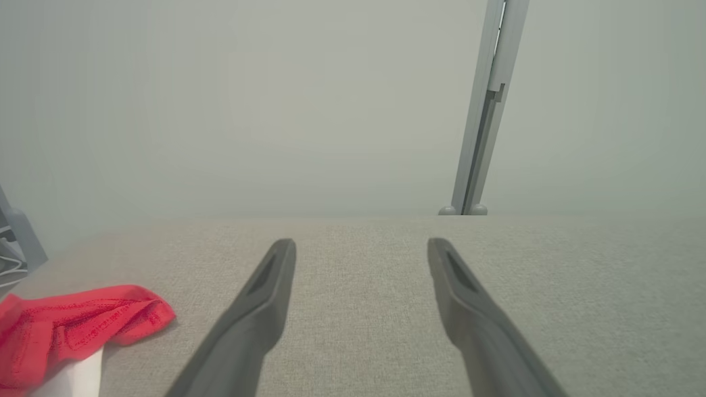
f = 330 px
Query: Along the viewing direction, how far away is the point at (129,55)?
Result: The depth is 59.9 centimeters.
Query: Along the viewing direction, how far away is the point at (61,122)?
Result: The depth is 64.2 centimeters.
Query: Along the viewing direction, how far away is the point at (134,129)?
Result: The depth is 65.3 centimeters.
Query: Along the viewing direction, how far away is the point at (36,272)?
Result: The depth is 35.5 centimeters.
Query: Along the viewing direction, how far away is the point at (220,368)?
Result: The depth is 6.0 centimeters.
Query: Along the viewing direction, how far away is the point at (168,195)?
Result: The depth is 71.6 centimeters.
